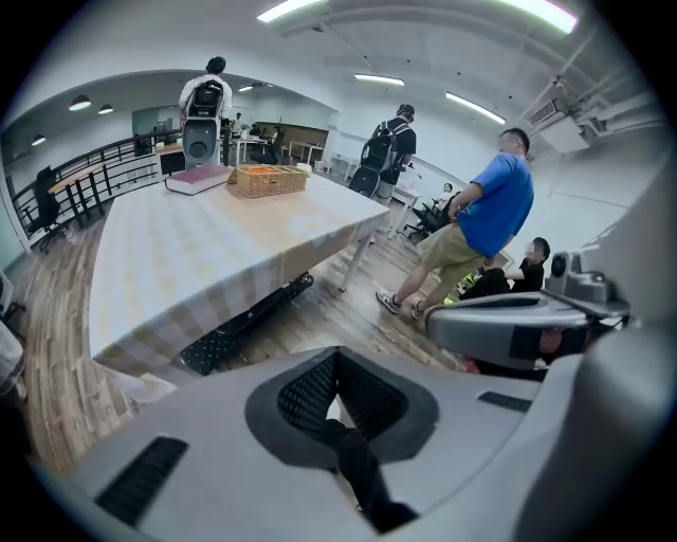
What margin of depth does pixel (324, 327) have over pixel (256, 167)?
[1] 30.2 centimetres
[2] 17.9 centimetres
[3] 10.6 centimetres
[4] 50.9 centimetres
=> [4] 50.9 centimetres
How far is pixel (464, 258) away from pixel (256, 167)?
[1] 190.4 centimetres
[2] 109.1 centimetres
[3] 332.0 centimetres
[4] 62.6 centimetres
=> [2] 109.1 centimetres
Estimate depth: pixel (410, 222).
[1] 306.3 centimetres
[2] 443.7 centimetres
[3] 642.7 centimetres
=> [1] 306.3 centimetres
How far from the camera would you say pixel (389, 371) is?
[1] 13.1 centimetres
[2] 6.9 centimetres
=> [2] 6.9 centimetres
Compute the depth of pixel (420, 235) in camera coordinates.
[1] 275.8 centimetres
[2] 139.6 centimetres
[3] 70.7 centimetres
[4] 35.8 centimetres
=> [1] 275.8 centimetres
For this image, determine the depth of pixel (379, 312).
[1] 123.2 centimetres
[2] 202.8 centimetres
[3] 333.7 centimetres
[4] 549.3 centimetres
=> [1] 123.2 centimetres
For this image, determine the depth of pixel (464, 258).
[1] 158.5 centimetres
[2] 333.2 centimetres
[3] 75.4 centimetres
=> [3] 75.4 centimetres
